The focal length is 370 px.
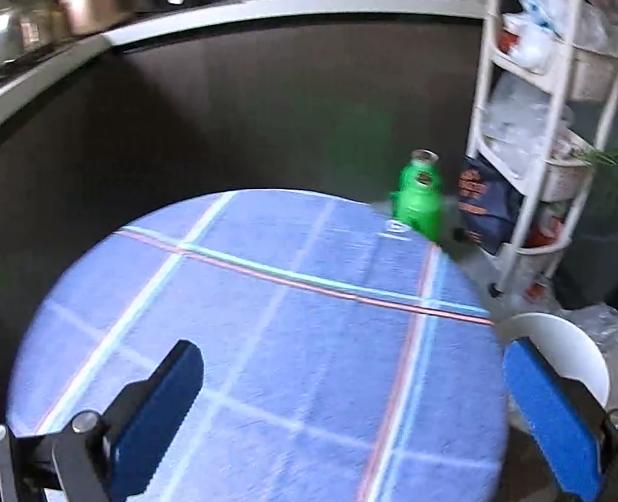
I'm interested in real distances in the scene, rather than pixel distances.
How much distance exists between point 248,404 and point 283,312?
112 mm

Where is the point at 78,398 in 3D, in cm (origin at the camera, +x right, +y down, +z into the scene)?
(-25.1, 15.8, 32.2)

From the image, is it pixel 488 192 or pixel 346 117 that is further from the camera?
pixel 346 117

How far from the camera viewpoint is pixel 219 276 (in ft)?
1.464

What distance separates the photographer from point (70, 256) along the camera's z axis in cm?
75.8

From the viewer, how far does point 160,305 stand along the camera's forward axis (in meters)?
0.416

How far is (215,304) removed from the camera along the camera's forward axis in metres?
0.413

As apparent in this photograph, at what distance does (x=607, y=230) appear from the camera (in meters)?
0.769

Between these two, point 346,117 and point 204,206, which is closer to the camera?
point 204,206

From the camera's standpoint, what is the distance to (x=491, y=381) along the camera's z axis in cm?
30.7

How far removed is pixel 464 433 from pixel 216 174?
115.0cm

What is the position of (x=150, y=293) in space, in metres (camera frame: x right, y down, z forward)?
(-0.197, 0.053, 0.432)

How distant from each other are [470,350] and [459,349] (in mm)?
12

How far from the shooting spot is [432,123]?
119.5 cm

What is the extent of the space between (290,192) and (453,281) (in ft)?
0.913

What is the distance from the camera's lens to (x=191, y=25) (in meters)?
0.908

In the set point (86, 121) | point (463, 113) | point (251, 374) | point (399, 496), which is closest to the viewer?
point (399, 496)

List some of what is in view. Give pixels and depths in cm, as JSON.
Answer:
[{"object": "tablecloth", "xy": [264, 379], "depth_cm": 34.0}]
